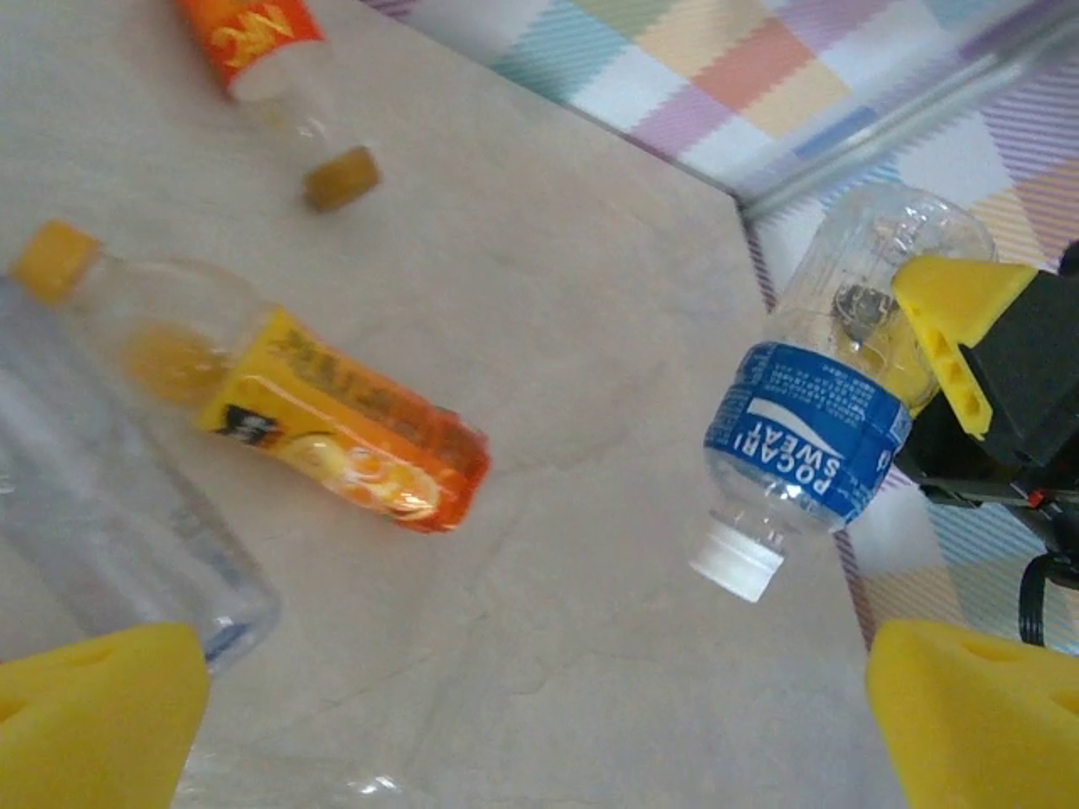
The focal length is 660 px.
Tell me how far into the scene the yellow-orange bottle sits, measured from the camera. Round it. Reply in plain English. 28 centimetres or so.
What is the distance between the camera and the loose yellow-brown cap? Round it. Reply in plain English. Its depth is about 35 centimetres.
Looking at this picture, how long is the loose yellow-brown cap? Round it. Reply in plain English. close to 4 centimetres
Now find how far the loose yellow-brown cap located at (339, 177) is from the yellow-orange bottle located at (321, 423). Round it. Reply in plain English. 15 centimetres or so.
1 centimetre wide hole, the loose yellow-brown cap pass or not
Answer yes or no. No
